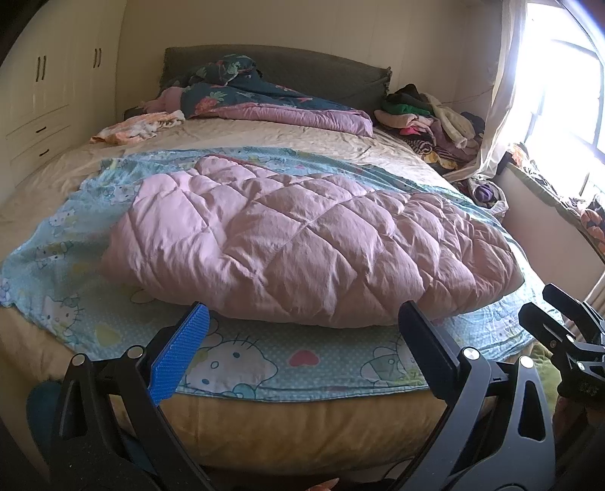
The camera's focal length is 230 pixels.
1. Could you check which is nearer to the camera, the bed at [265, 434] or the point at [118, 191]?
bed at [265, 434]
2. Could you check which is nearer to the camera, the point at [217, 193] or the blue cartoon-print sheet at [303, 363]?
blue cartoon-print sheet at [303, 363]
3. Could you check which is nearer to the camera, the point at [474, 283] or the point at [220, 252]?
point at [220, 252]
